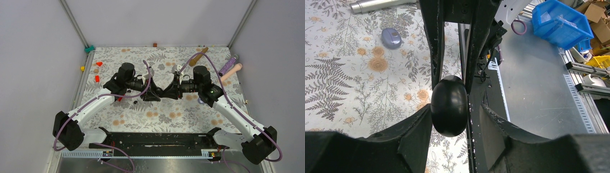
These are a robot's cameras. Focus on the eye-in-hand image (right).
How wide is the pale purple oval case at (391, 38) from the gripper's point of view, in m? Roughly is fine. 0.05 m
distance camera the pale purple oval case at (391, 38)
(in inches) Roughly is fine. 17 in
